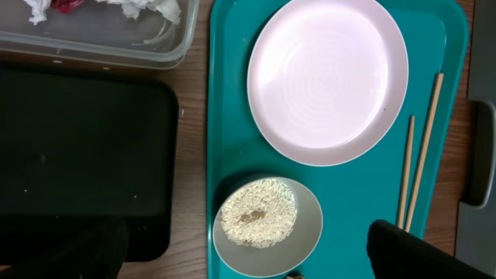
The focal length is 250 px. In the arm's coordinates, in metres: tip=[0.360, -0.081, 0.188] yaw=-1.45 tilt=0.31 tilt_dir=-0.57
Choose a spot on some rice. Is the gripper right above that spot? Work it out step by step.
Rice: at (259, 209)
Spot straight below the gripper: (214, 135)
Gap right in the picture ~ 0.050 m
Gap up in the picture ~ -0.087 m
Picture right, in the arm's axes = (cos(yaw), sin(yaw)) = (cos(-1.45), sin(-1.45)) = (0.121, -0.993)
Picture up, in the arm's axes = (-sin(yaw), cos(yaw)) = (0.993, 0.121)
Move = gap right * picture right + gap up * picture up = 0.050 * (0.121, -0.993) + (-0.087) * (0.993, 0.121) = (-0.080, -0.060) m
New position = tip + move = (0.360, -0.081) + (-0.080, -0.060) = (0.280, -0.141) m
Distance to move = sqrt((-0.080)**2 + (-0.060)**2) = 0.100 m
Lined up (within 0.02 m)? 0.100 >= 0.02, so no
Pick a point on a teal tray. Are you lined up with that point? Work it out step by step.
Teal tray: at (355, 186)
Spot straight below the gripper: (214, 135)
Gap right in the picture ~ 0.184 m
Gap up in the picture ~ -0.076 m
Picture right, in the arm's axes = (cos(yaw), sin(yaw)) = (cos(-1.45), sin(-1.45)) = (0.121, -0.993)
Picture up, in the arm's axes = (-sin(yaw), cos(yaw)) = (0.993, 0.121)
Move = gap right * picture right + gap up * picture up = 0.184 * (0.121, -0.993) + (-0.076) * (0.993, 0.121) = (-0.053, -0.192) m
New position = tip + move = (0.360, -0.081) + (-0.053, -0.192) = (0.307, -0.273) m
Distance to move = sqrt((-0.053)**2 + (-0.192)**2) = 0.199 m
Lined up (within 0.02 m)? 0.199 >= 0.02, so no
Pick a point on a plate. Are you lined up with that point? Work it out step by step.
Plate: at (328, 82)
Spot straight below the gripper: (214, 135)
Gap right in the picture ~ 0.130 m
Gap up in the picture ~ 0.057 m
Picture right, in the arm's axes = (cos(yaw), sin(yaw)) = (cos(-1.45), sin(-1.45)) = (0.121, -0.993)
Picture up, in the arm's axes = (-sin(yaw), cos(yaw)) = (0.993, 0.121)
Move = gap right * picture right + gap up * picture up = 0.130 * (0.121, -0.993) + 0.057 * (0.993, 0.121) = (0.072, -0.122) m
New position = tip + move = (0.360, -0.081) + (0.072, -0.122) = (0.432, -0.203) m
Distance to move = sqrt(0.072**2 + (-0.122)**2) = 0.142 m
Lined up (within 0.02 m)? 0.142 >= 0.02, so no
